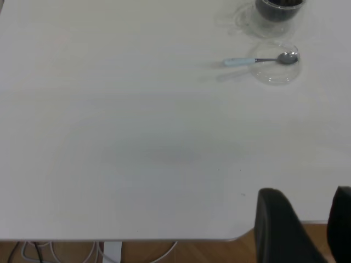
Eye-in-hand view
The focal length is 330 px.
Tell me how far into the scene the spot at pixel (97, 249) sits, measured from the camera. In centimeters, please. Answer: 109.2 cm.
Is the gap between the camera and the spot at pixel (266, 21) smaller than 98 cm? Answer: Yes.
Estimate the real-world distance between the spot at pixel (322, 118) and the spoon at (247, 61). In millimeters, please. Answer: 149 mm.
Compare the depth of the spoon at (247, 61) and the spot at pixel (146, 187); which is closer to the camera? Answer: The spot at pixel (146, 187).
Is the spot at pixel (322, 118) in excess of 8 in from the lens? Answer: Yes.
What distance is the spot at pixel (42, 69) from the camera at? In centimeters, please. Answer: 55.1 cm.
